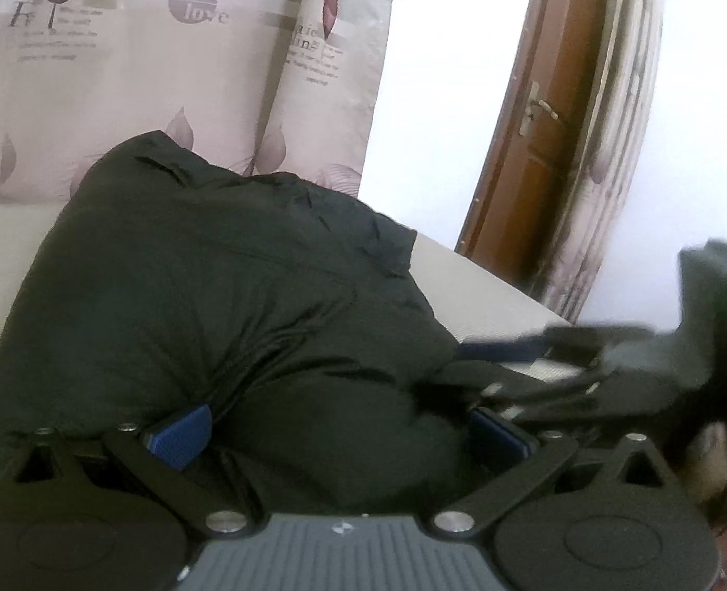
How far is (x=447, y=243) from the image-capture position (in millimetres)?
1062

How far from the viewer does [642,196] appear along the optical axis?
1.370 metres

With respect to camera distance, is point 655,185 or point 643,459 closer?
point 643,459

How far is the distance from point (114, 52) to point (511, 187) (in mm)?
1064

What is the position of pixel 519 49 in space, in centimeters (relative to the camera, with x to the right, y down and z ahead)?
(44.4, -69.4, 86.4)

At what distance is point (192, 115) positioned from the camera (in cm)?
50.8

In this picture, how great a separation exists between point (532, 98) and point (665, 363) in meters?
1.055

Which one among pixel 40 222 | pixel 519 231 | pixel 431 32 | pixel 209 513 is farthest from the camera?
pixel 519 231

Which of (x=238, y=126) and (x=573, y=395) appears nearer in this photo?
(x=573, y=395)

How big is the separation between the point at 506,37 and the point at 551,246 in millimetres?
761

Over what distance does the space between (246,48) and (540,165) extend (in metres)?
0.984

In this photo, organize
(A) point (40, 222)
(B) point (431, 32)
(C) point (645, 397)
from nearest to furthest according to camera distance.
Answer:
(C) point (645, 397)
(A) point (40, 222)
(B) point (431, 32)

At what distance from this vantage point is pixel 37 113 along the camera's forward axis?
32.8cm

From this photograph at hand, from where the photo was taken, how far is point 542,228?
1.311 metres

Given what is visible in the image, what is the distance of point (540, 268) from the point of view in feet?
4.390

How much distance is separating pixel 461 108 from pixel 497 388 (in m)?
0.862

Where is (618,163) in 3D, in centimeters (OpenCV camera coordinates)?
(102.0, -53.5, 123.8)

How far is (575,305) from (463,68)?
1.130 m

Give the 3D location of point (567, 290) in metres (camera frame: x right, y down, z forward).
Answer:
(0.813, -0.030, 1.397)

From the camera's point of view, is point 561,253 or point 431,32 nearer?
point 431,32

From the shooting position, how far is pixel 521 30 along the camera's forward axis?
0.833m

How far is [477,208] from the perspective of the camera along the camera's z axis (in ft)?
3.459

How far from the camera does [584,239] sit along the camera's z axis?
4.293ft
